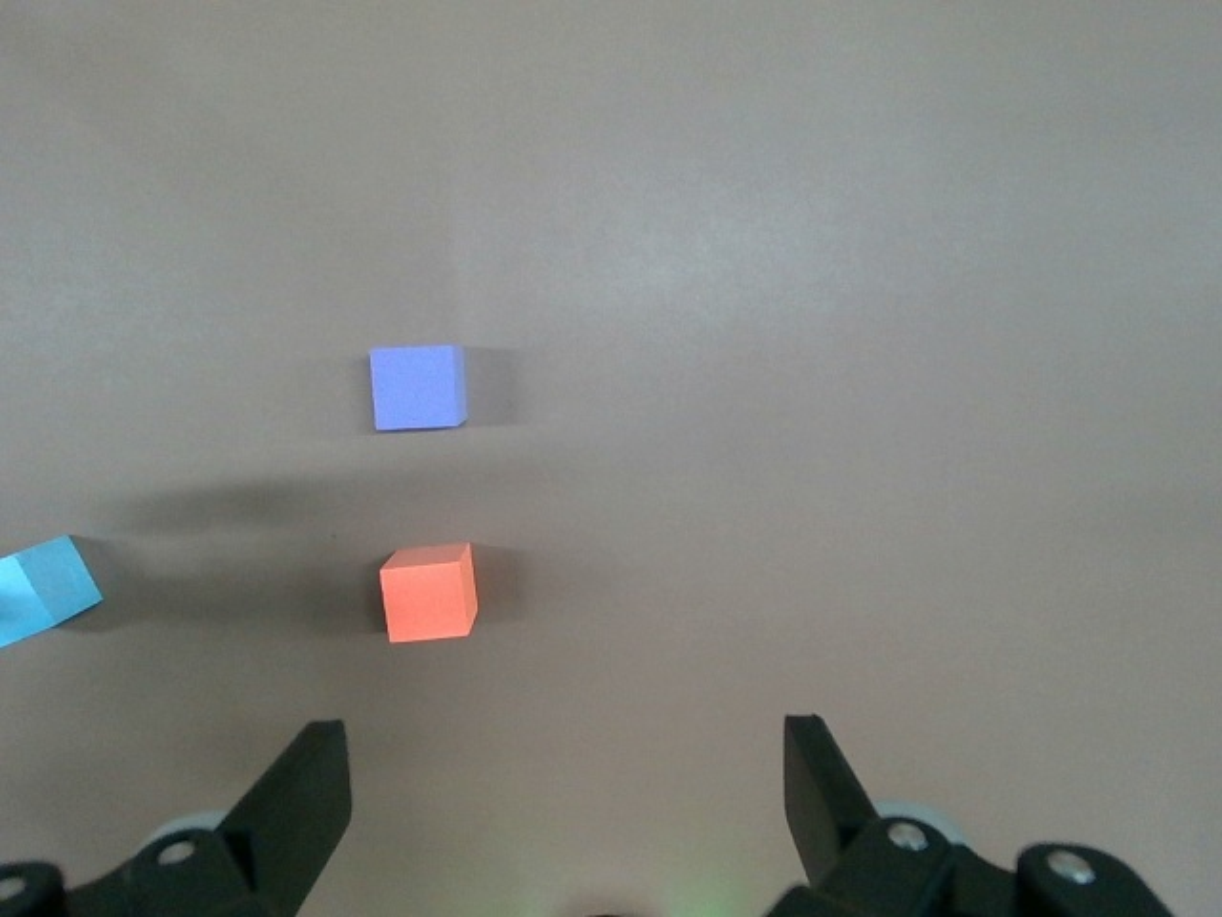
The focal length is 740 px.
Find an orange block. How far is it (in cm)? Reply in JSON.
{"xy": [430, 602], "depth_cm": 57.5}
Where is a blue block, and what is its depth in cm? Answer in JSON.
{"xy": [417, 381], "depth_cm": 54.7}
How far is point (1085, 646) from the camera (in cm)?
67.6
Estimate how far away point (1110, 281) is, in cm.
62.3
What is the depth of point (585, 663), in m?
0.655
